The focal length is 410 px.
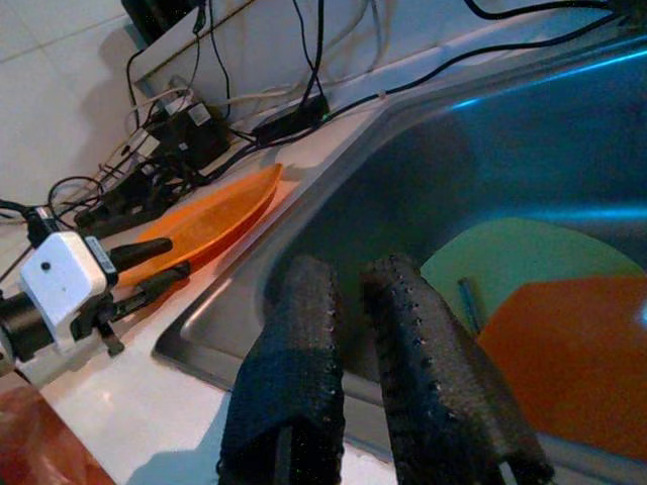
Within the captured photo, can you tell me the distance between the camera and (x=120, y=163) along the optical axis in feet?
2.47

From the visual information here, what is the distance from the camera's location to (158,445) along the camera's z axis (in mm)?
200

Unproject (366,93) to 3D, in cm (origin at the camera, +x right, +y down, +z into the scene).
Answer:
(6.3, -20.4, 57.6)

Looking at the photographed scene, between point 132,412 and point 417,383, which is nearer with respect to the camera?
point 417,383

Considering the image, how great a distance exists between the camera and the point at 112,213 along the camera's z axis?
64.9 cm

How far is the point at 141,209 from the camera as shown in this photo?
646mm

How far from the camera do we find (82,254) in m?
0.26

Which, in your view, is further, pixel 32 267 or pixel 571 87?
pixel 571 87

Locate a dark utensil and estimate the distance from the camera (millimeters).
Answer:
(469, 303), 389 millimeters

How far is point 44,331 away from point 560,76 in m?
0.47

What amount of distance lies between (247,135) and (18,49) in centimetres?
44.3

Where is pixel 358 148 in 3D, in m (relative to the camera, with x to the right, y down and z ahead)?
(0.040, -0.098, 0.451)

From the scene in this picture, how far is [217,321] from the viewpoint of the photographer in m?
0.27

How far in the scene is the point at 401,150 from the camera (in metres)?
0.44

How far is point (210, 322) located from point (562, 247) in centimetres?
33.2

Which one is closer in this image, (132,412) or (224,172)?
(132,412)

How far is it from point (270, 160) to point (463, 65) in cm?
28.4

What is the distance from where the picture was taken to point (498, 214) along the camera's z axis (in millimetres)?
454
